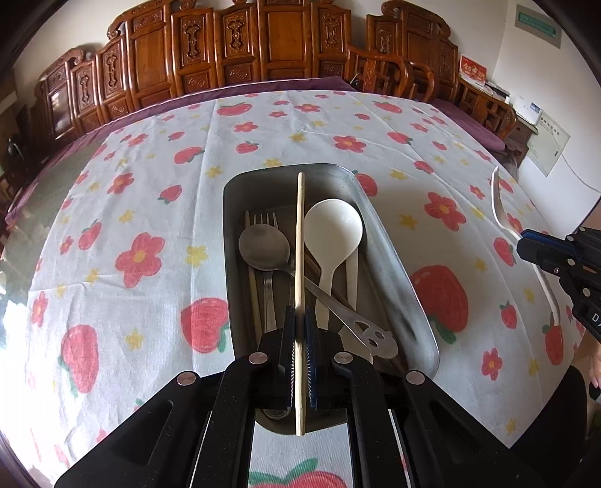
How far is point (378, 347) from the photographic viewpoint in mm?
137

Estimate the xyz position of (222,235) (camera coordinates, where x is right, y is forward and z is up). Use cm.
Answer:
(-8.0, 23.0, 2.1)

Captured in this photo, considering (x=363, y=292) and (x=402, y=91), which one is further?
(x=402, y=91)

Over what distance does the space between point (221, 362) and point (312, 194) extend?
18.3 centimetres

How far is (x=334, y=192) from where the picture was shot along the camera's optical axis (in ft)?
0.761

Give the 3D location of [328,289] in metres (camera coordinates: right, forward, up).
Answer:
(0.022, 0.178, -0.027)

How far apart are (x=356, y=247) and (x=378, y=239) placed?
0.084 ft

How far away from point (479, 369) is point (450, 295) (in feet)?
0.284

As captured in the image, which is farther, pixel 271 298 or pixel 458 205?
pixel 458 205

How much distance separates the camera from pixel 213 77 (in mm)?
841

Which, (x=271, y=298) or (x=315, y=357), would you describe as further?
(x=271, y=298)

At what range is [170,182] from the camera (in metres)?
0.279

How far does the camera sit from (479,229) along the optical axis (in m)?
0.254

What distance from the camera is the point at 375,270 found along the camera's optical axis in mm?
196

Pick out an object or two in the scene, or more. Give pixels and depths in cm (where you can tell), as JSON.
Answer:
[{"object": "metal spoon", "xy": [265, 244], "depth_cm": 20.6}, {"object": "white spoon", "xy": [332, 229], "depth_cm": 21.0}, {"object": "wooden chopstick", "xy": [299, 240]}, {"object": "grey metal utensil box", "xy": [390, 247], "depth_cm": 16.2}]

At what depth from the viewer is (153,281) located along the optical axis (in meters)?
0.196

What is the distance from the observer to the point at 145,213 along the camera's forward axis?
24.6cm

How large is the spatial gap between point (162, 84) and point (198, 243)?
1192 mm
